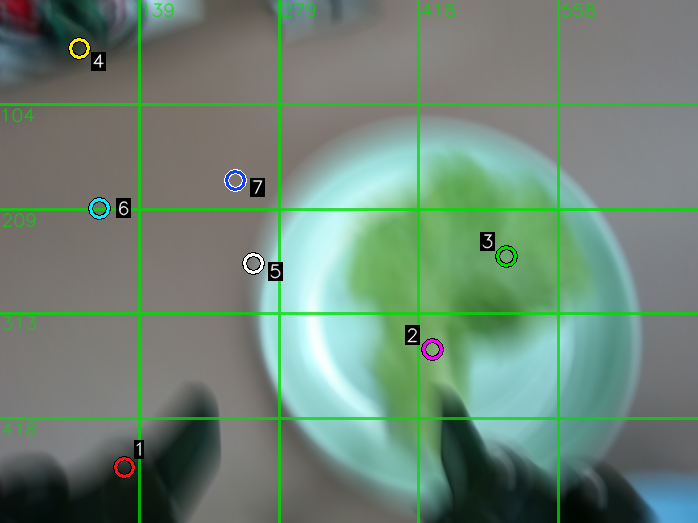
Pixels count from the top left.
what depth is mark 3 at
roughly 9.0 inches
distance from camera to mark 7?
roughly 10.3 inches
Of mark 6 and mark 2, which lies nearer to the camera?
mark 2
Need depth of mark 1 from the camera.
roughly 4.2 inches
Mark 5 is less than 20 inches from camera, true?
yes
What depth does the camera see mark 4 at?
roughly 11.1 inches
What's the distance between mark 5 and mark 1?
roughly 6.0 inches
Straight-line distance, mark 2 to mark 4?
roughly 11.9 inches
